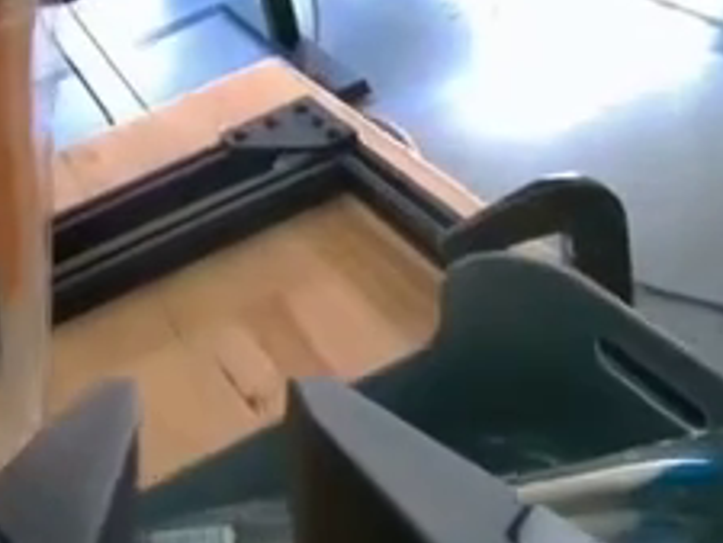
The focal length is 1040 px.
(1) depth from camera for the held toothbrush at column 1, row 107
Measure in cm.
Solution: 11.9 cm
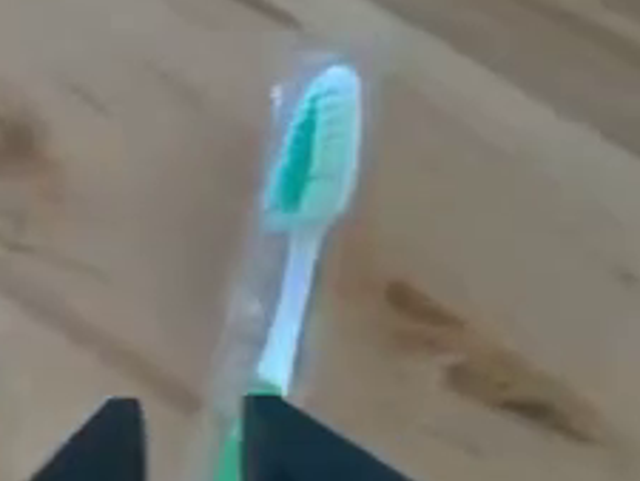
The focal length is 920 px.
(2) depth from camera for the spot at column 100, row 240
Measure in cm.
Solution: 19.7 cm
